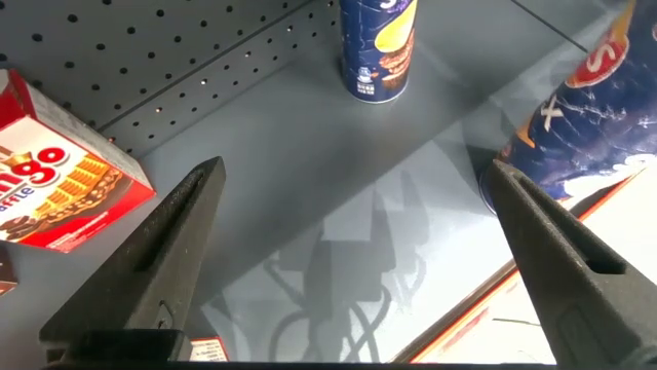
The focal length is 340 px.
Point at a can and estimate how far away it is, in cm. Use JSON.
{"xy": [377, 21], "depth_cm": 24.2}
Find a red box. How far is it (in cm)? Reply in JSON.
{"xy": [74, 183], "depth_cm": 25.2}
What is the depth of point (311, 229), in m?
0.295
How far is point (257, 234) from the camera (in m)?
0.298
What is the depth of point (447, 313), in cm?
26.3
